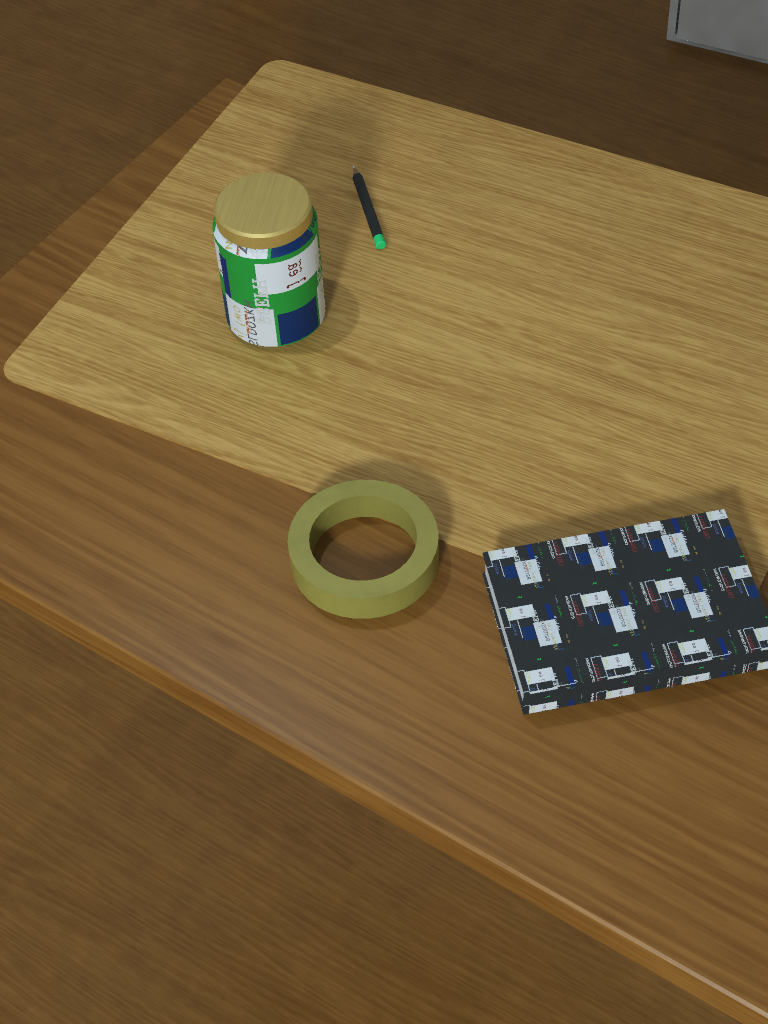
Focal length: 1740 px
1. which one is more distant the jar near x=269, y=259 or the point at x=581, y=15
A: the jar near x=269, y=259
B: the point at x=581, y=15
B
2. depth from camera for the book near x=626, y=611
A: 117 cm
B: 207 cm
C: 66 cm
A
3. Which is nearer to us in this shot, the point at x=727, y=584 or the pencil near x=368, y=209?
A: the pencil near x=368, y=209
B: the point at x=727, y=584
B
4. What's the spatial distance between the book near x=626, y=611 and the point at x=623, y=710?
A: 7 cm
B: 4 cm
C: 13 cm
A
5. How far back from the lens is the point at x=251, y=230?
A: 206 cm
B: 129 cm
B
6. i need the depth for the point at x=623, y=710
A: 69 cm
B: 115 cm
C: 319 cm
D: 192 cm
B
